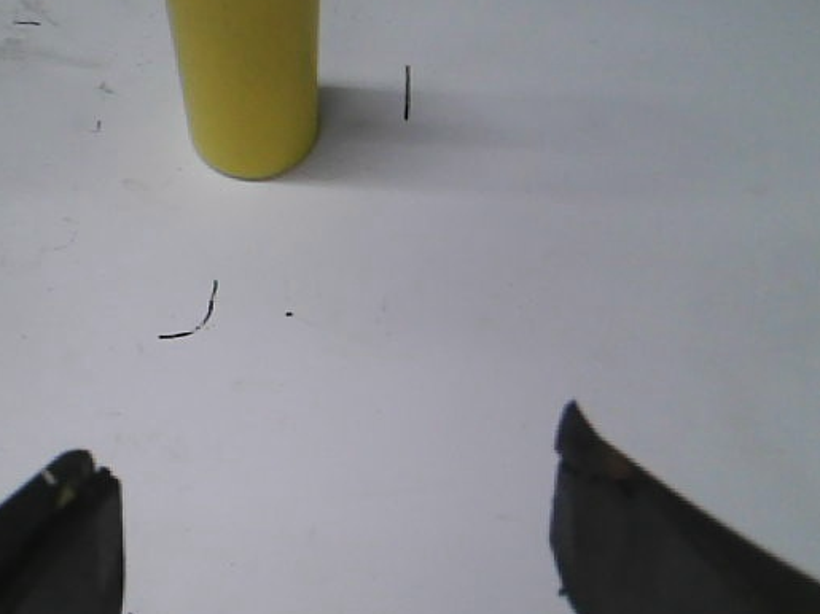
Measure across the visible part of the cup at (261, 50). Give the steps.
Actual size ≈ 5.8 cm
Opposite edges: (175, 50), (316, 50)
Size in pixels = 316 - 175 = 141 px
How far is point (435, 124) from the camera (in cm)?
39.9
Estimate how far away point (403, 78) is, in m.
0.415
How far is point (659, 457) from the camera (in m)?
0.312
